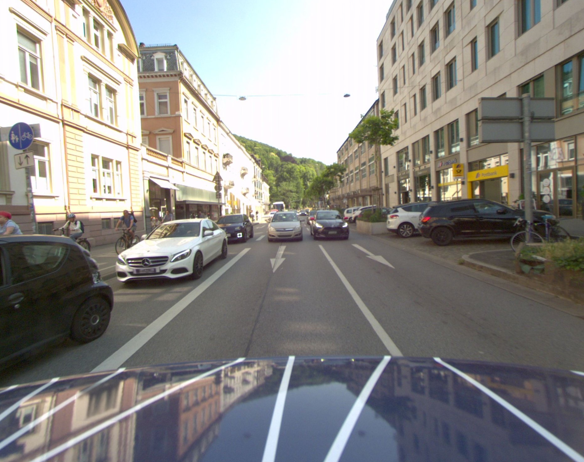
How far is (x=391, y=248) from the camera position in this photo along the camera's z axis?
1142 cm

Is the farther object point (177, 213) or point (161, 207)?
point (177, 213)

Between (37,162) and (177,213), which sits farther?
(177,213)

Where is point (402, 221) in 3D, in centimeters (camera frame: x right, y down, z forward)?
(527, -49, 1345)

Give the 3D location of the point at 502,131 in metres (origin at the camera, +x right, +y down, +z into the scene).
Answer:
(5.28, -2.50, 6.94)

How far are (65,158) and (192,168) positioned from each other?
1627cm

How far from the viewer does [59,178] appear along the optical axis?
491 inches

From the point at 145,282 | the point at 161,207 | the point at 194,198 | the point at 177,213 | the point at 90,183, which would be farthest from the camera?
the point at 194,198

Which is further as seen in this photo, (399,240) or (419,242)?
(399,240)

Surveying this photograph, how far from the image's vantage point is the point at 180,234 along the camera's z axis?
9.63 m

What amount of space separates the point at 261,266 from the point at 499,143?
23.4 feet

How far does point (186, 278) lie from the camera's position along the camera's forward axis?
6396 millimetres

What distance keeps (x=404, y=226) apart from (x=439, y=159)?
15.4 m

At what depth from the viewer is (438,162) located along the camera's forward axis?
2521 cm

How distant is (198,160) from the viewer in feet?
102

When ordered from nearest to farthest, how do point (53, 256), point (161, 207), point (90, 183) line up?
point (53, 256)
point (90, 183)
point (161, 207)

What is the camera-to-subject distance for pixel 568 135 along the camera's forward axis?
13224 mm

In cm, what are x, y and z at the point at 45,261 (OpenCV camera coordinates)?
(-287, 35, 332)

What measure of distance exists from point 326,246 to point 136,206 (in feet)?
43.3

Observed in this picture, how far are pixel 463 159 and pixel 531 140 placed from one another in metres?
16.6

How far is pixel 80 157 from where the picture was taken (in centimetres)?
1351

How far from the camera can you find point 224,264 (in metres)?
9.29

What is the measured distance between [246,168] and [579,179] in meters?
48.7
